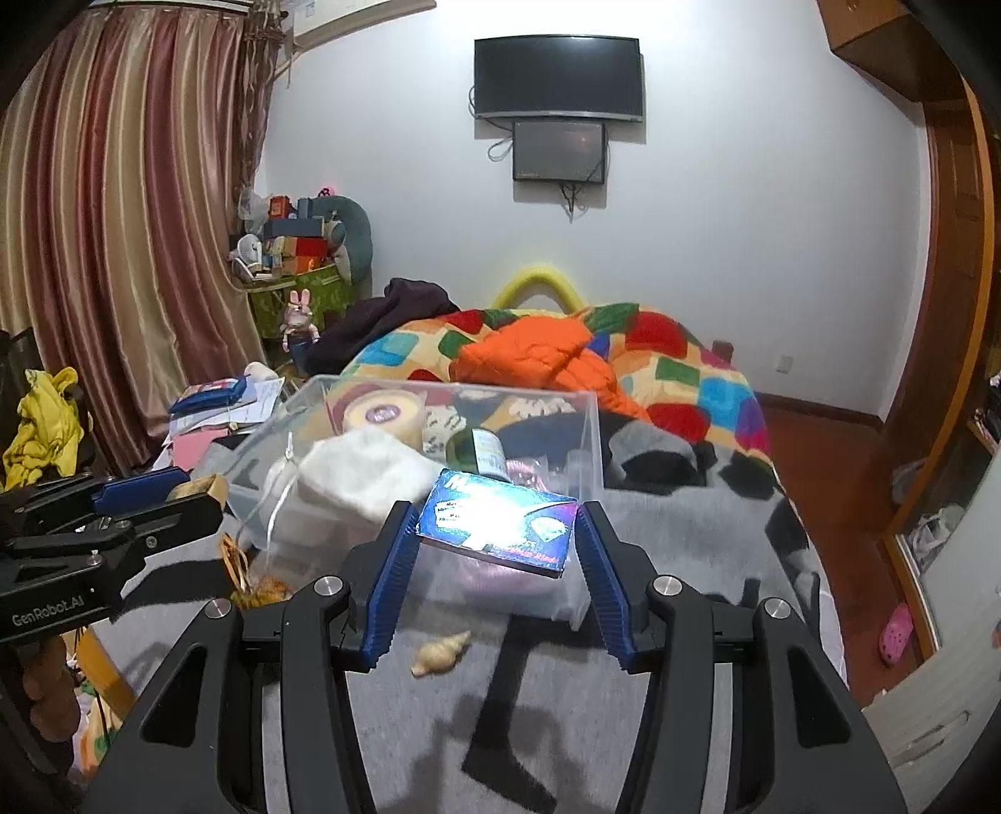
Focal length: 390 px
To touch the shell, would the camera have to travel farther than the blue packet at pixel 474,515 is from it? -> yes
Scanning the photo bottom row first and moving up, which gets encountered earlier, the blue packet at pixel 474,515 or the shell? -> the shell
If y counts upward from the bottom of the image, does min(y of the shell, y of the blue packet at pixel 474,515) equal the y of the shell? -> yes
